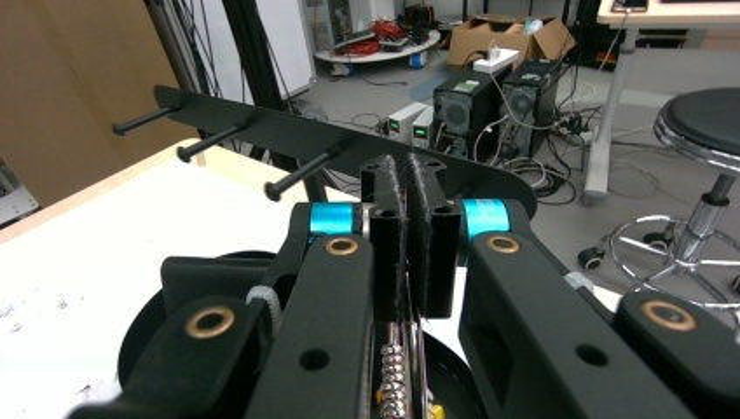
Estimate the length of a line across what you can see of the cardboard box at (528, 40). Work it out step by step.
True size ~ 69.8 cm
Edge pixels: (452, 40), (573, 40)
Size in the image = 573 - 452 = 121 px
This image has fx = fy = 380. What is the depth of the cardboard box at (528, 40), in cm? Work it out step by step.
Distance = focal length * true size / size in the image = 380 * 69.8 / 121 = 219.2 cm
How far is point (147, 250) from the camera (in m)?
0.425
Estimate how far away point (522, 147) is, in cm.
157.0
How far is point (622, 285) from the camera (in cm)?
104.9
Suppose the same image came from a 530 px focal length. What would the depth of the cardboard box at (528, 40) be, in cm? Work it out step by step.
Distance = focal length * true size / size in the image = 530 * 69.8 / 121 = 305.7 cm
